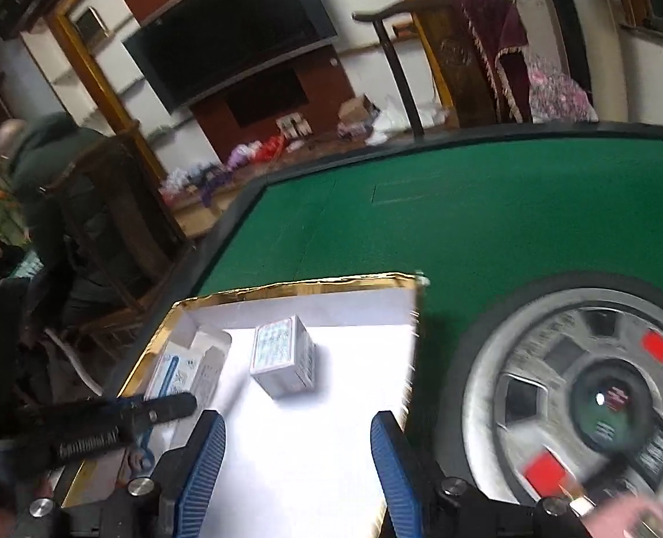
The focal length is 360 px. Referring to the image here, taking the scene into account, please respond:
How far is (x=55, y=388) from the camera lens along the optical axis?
1.42 meters

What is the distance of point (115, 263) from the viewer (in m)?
0.97

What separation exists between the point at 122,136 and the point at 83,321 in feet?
2.32

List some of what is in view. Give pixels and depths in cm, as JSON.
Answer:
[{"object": "small box", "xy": [284, 358], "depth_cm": 22.3}, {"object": "round grey dial", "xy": [590, 396], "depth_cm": 16.2}, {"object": "ointment box", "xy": [185, 367], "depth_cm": 22.9}]

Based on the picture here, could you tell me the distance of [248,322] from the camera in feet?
1.01

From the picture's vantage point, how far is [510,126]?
467 millimetres

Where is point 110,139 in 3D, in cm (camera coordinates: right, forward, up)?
(-65.5, 89.5, 42.8)

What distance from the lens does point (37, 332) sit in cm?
112.4

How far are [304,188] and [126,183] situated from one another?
76.7cm

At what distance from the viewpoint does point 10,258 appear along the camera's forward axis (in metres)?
1.65

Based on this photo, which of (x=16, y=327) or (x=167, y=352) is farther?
(x=167, y=352)

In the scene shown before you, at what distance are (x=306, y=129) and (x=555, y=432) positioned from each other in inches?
89.31

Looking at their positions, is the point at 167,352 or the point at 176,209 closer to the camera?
the point at 167,352

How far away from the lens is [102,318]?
1.08 m

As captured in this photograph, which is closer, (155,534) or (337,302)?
(155,534)

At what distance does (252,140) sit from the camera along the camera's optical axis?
229.4 centimetres

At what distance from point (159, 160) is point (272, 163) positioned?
107.6 centimetres

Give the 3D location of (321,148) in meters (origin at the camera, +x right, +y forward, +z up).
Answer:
(-0.047, 1.980, 0.698)
